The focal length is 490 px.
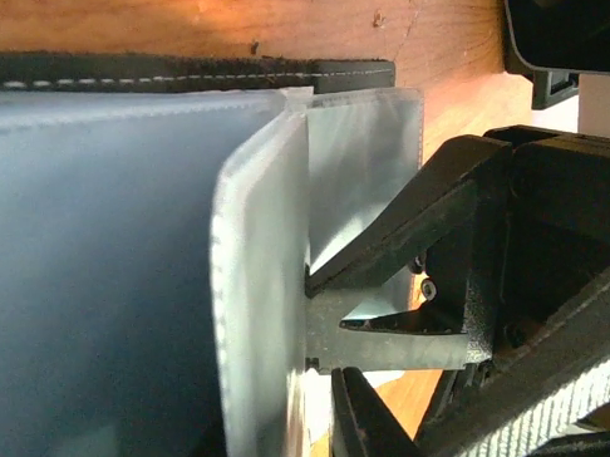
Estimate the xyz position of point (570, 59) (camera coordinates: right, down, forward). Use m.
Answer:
(0.063, -0.040, 0.115)

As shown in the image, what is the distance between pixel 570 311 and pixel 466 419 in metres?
0.025

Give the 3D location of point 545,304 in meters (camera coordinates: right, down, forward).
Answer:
(0.068, 0.021, 0.139)

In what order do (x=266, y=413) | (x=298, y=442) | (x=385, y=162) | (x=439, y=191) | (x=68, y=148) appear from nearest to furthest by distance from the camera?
(x=68, y=148) → (x=266, y=413) → (x=298, y=442) → (x=439, y=191) → (x=385, y=162)

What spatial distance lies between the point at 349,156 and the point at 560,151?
0.051m

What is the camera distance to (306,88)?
0.361ft

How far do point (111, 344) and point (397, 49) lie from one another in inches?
5.29

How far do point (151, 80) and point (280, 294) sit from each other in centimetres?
3.8

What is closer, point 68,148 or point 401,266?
point 68,148

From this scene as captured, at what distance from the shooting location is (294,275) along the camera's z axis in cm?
9.1

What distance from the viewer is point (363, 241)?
0.113 meters

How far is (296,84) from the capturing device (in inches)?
4.25

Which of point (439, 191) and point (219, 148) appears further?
point (439, 191)

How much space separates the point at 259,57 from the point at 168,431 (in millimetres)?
68

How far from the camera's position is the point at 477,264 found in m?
0.134

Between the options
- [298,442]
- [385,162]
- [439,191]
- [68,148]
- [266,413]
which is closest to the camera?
[68,148]

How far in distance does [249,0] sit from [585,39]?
0.250 feet

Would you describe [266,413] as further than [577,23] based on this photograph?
No

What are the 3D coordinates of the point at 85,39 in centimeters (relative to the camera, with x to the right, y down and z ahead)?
(-2.8, -2.4, 6.1)

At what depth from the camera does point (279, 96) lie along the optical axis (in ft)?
0.308

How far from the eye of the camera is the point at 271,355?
0.248 feet

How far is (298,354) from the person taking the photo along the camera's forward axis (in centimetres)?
9.7

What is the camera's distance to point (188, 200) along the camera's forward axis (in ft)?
0.225
